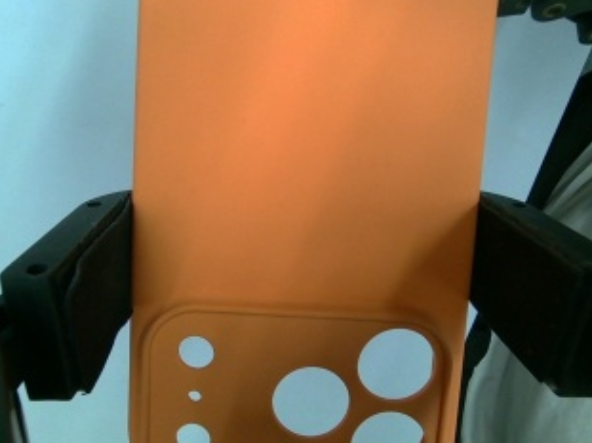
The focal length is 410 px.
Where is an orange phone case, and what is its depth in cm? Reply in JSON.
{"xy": [311, 86], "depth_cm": 8.0}
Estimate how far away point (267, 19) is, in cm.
7.9
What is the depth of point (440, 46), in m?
0.08
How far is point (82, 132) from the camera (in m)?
0.19
